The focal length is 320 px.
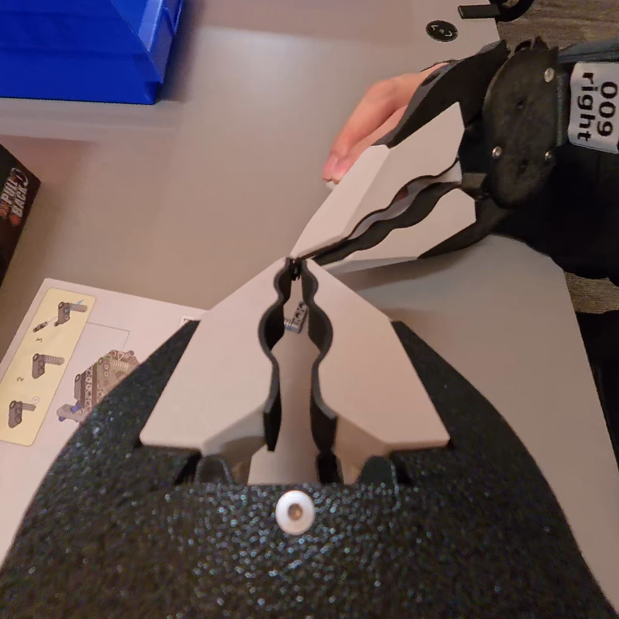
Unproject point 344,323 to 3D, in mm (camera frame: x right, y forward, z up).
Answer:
(10, 97, -4)

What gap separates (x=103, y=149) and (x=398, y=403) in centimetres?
32.2

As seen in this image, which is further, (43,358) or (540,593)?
(43,358)

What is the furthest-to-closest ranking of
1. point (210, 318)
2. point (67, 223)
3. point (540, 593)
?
point (67, 223)
point (210, 318)
point (540, 593)

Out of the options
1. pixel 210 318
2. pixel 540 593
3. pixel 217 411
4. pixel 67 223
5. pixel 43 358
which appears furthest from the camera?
pixel 67 223

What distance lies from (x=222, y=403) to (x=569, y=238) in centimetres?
30.0

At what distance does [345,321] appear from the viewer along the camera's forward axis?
98 mm

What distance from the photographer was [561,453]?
0.718 feet

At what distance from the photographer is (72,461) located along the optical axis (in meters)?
0.060

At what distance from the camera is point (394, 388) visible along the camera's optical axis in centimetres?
7.7

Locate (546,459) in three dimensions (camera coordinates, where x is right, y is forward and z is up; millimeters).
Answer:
(154, 217, -97)

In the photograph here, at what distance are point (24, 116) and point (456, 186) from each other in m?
0.368

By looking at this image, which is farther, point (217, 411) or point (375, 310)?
point (375, 310)

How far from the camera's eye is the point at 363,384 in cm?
7.8

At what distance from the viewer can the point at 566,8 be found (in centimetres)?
158.3

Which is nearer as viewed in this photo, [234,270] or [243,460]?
[243,460]

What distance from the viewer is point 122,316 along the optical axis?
0.733ft

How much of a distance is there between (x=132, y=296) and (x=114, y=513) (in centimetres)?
20.5

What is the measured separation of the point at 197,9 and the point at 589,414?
520 mm

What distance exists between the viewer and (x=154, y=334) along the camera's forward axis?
221 millimetres

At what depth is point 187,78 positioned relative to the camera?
0.974 feet

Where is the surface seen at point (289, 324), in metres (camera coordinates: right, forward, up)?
(-0.015, 0.227, -0.010)

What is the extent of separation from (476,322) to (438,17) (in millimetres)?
359
